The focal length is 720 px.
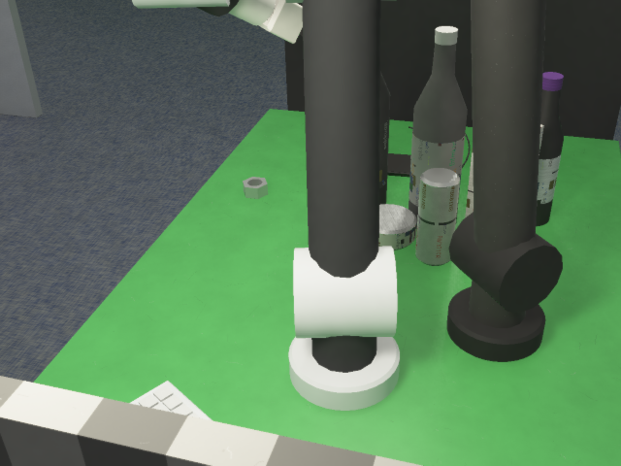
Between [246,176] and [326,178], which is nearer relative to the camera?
[326,178]

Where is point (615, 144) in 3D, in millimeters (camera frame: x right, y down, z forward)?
(571, -166, 1339)

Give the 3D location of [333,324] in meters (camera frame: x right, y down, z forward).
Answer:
(0.024, 0.095, 0.743)

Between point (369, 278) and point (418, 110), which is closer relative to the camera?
point (369, 278)

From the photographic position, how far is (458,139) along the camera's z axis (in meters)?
1.021

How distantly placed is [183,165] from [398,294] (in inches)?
77.15

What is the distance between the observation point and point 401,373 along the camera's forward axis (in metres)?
0.840

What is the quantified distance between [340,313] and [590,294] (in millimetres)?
409

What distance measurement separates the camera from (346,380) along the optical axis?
78.3 centimetres

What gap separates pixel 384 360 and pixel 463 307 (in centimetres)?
14.1

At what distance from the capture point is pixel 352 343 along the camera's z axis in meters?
0.772

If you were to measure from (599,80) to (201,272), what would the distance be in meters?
0.931

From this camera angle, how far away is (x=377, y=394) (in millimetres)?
789

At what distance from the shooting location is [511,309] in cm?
81.0

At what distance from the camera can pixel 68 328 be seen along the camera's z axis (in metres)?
1.972

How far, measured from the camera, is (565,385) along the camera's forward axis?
81.6 centimetres

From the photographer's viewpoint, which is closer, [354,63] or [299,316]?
[354,63]
